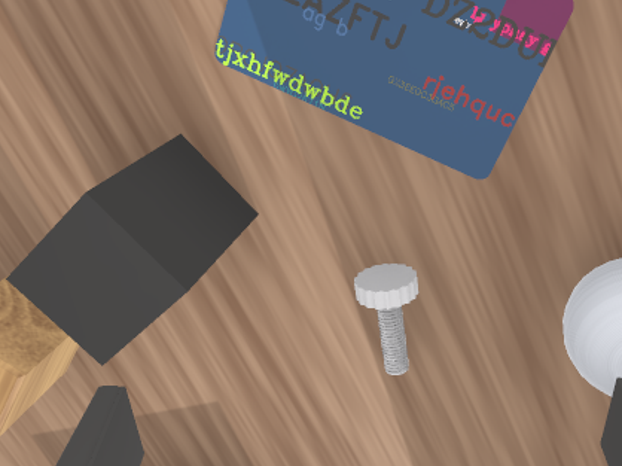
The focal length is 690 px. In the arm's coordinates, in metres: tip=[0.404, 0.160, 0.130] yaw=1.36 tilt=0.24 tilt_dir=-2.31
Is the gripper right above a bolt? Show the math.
Bolt: at (387, 298)
Spot straight below the gripper: (412, 292)
Gap right in the picture ≈ -0.007 m
Gap up in the picture ≈ 0.000 m
Picture right, in the arm's axes = (cos(yaw), sin(yaw)) = (cos(1.36), sin(1.36)) = (0.209, 0.978)
Picture up, in the arm's axes = (-sin(yaw), cos(yaw)) = (-0.978, 0.209)
Move = gap right · picture right + gap up · picture up = -0.007 · (0.209, 0.978) + 0.000 · (-0.978, 0.209) = (-0.001, -0.007) m
Goal = tip + move = (0.404, 0.160) + (-0.001, -0.007) = (0.403, 0.153) m
Distance to move = √((-0.001)² + (-0.007)²) = 0.007 m
Lined up (within 0.02 m)? 0.007 < 0.02, so yes
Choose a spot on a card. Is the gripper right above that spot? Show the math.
Card: at (386, 21)
Spot straight below the gripper: (412, 292)
Gap right in the picture ≈ -0.011 m
Gap up in the picture ≈ 0.074 m
Picture right, in the arm's axes = (cos(yaw), sin(yaw)) = (cos(1.36), sin(1.36)) = (0.209, 0.978)
Picture up, in the arm's axes = (-sin(yaw), cos(yaw)) = (-0.978, 0.209)
Move = gap right · picture right + gap up · picture up = -0.011 · (0.209, 0.978) + 0.074 · (-0.978, 0.209) = (-0.075, 0.005) m
Goal = tip + move = (0.404, 0.160) + (-0.075, 0.005) = (0.329, 0.165) m
Distance to move = √((-0.075)² + 0.005²) = 0.075 m
Lined up (within 0.02 m)? 0.075 ≥ 0.02, so no
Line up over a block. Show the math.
Block: at (133, 247)
Spot straight below the gripper: (412, 292)
Gap right in the picture ≈ -0.065 m
Gap up in the picture ≈ 0.027 m
Picture right, in the arm's axes = (cos(yaw), sin(yaw)) = (cos(1.36), sin(1.36)) = (0.209, 0.978)
Picture up, in the arm's axes = (-sin(yaw), cos(yaw)) = (-0.978, 0.209)
Move = gap right · picture right + gap up · picture up = -0.065 · (0.209, 0.978) + 0.027 · (-0.978, 0.209) = (-0.040, -0.058) m
Goal = tip + move = (0.404, 0.160) + (-0.040, -0.058) = (0.364, 0.102) m
Distance to move = √((-0.040)² + (-0.058)²) = 0.070 m
Lined up before the move (within 0.02 m)? 0.070 ≥ 0.02, so no
